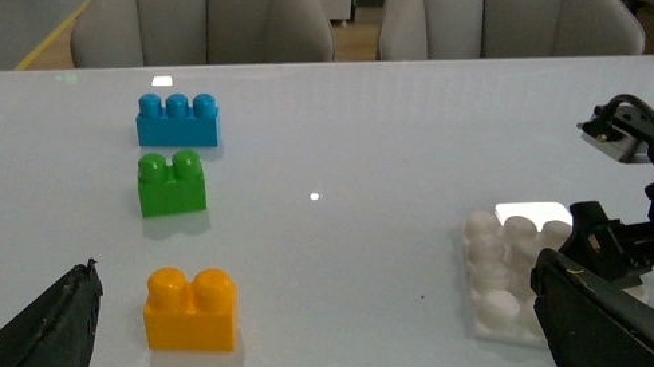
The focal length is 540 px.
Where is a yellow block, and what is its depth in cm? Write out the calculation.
Position in the image: (190, 310)
Endpoints: (144, 309), (236, 309)
Span in pixels = 236 - 144 = 92 px
Real span: about 6.4 cm
Distance = focal length * real span / span in pixels = 540 * 6.4 / 92 = 37.6 cm
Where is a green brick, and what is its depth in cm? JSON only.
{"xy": [173, 184], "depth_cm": 51.2}
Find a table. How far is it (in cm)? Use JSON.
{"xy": [361, 161], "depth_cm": 61.8}
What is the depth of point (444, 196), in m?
0.552
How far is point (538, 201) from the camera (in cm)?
54.0
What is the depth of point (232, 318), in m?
0.372
